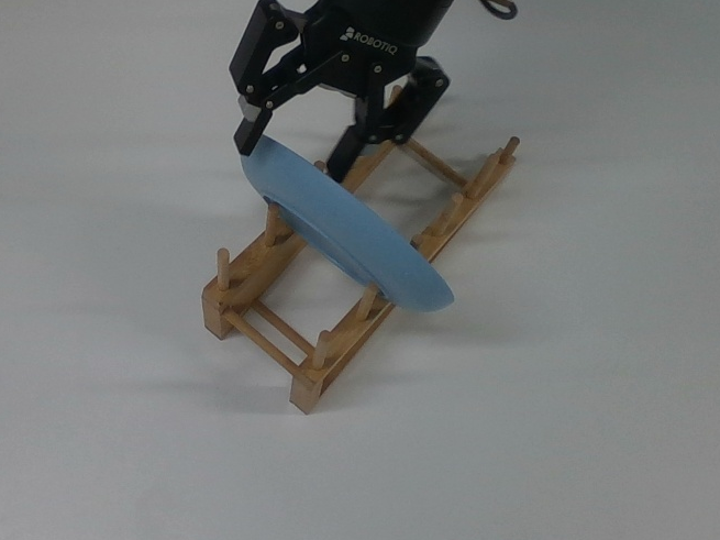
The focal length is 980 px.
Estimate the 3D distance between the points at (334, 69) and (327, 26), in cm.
2.8
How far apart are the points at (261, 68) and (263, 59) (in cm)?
0.6
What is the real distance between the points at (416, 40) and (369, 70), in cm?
4.1
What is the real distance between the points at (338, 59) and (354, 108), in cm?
6.8
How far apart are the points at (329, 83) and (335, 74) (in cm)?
1.3
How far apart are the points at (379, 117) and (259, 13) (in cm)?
10.9
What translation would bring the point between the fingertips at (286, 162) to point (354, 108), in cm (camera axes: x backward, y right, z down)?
0.3, 4.7, -3.7
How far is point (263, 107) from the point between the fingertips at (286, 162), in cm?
6.1
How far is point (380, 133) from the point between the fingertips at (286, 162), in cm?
6.7
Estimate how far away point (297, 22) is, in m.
0.603
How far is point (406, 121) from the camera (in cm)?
66.2
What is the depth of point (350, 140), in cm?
67.3
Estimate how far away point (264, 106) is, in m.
0.625
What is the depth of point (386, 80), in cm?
62.8
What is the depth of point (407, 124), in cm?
66.4
